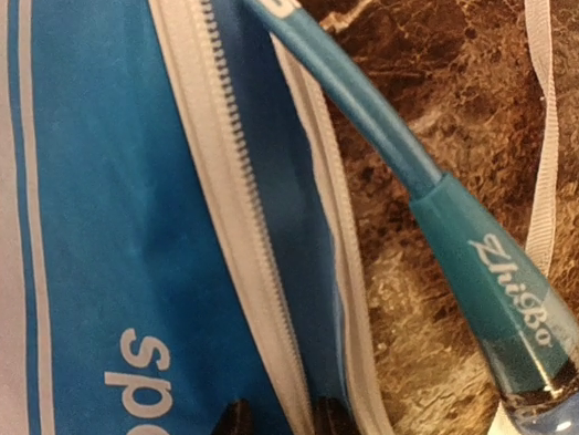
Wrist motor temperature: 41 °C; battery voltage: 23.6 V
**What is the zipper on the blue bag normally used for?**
It is used to open and close the bag.

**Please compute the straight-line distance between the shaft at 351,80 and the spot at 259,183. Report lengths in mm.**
A string stretched from the shaft at 351,80 to the spot at 259,183 would measure 30 mm.

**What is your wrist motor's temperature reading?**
41 °C

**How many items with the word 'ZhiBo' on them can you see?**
Just one.

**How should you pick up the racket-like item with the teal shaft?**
Grip it gently by the shaft.

